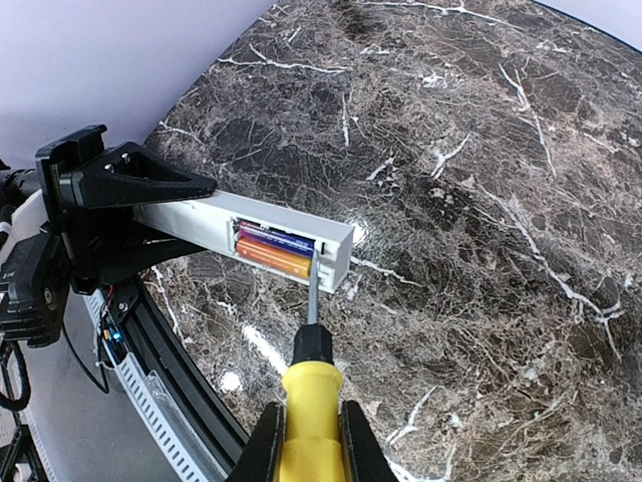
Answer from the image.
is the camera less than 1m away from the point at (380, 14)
yes
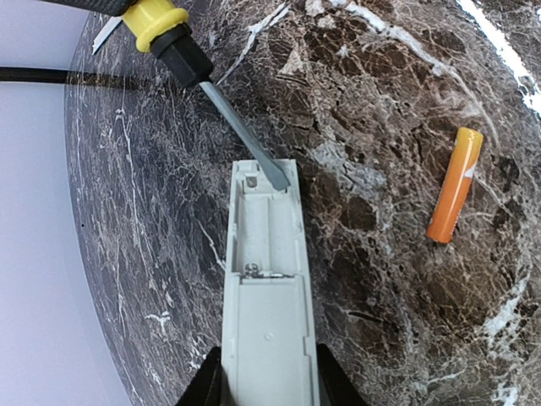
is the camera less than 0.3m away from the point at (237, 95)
yes
